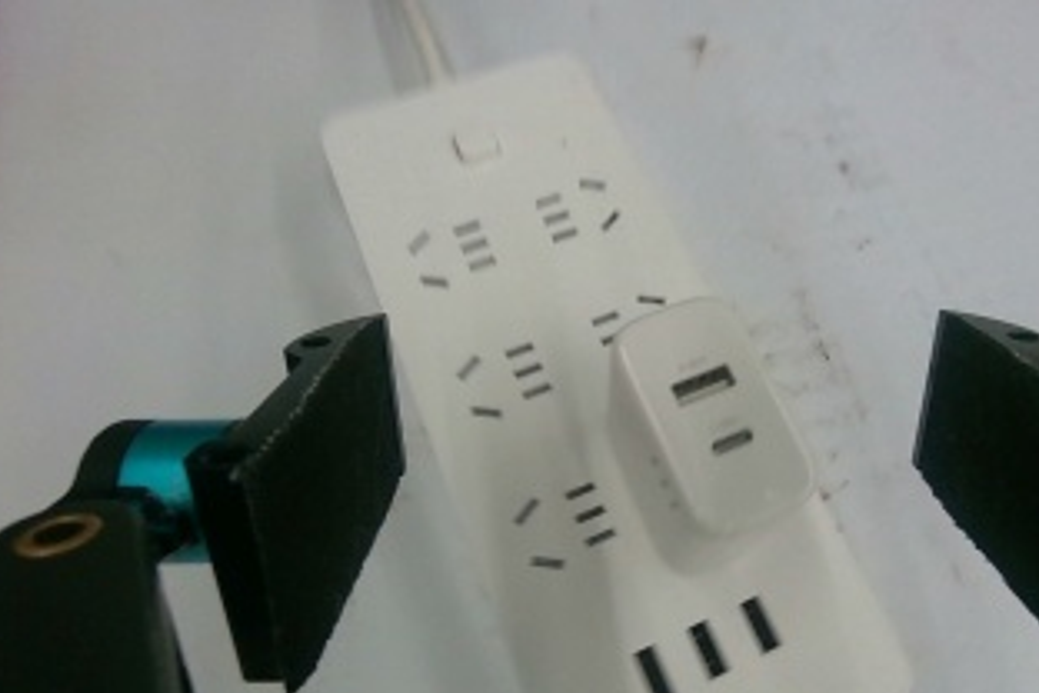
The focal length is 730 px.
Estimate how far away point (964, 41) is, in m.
0.287
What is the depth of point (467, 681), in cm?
19.1
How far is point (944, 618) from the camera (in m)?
0.202
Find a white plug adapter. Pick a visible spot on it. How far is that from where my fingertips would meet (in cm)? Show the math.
Where the fingertips would meet: at (658, 441), depth ≈ 11.2 cm
White plug adapter: at (714, 454), depth ≈ 13.5 cm
Forward = object depth − fingertip depth = 13.5 − 11.2 = 2.3 cm
Right of the fingertips ≈ 1.2 cm
Down from the fingertips ≈ 0.4 cm
Distance = √(forward² + right² + down²) = √(2.3² + 1.2² + 0.4²) = 2.6 cm
